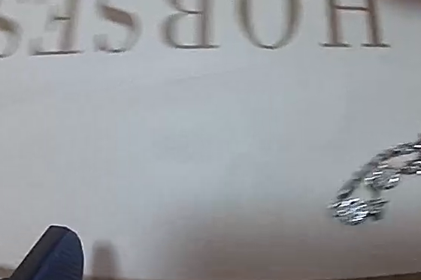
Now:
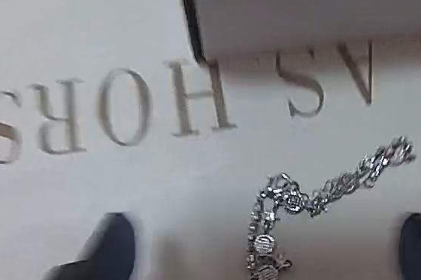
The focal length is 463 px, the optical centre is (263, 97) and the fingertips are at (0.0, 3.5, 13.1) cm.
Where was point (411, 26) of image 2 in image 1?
out of view
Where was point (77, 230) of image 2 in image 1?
[193, 136]
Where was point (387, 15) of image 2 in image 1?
out of view
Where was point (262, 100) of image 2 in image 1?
[417, 25]
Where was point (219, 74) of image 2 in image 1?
out of view
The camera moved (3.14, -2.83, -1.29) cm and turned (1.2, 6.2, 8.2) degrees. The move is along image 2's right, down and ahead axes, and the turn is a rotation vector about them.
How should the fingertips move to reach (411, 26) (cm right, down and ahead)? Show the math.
Match in image 1: out of view, so can't triangulate
Depth ≈ 16.6 cm
Right of the camera ≈ 5.6 cm
Down from the camera ≈ -2.7 cm
From the fingertips = (right, down, depth) - fingertips = (5.6, -2.7, 16.6) - (0.0, 3.5, 13.1) = (5.6, -6.2, 3.5) cm
Between the fingers? no
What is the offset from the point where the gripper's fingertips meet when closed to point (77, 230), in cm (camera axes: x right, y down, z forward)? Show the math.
Match in image 1: (193, 136)
Lens distortion: too large to triangulate
Depth ≈ 14.7 cm
Right of the camera ≈ -6.5 cm
Down from the camera ≈ 4.7 cm
From the fingertips = (right, down, depth) - fingertips = (-6.5, 4.7, 14.7) - (0.0, 3.5, 13.1) = (-6.5, 1.2, 1.6) cm
Between the fingers? no
